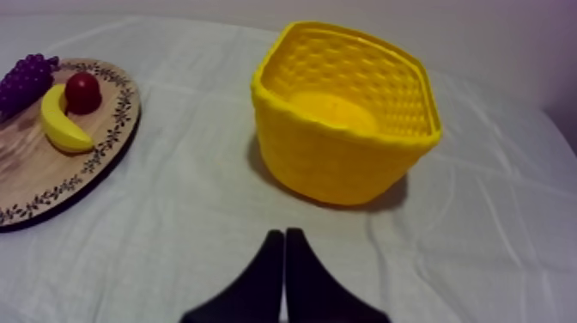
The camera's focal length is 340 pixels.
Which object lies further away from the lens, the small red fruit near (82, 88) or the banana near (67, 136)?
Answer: The small red fruit
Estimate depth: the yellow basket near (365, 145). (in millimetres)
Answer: 261 millimetres
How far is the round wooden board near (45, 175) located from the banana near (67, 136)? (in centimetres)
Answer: 5 centimetres
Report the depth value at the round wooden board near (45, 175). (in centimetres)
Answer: 28 centimetres
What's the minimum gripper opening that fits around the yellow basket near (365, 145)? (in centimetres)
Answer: 16 centimetres
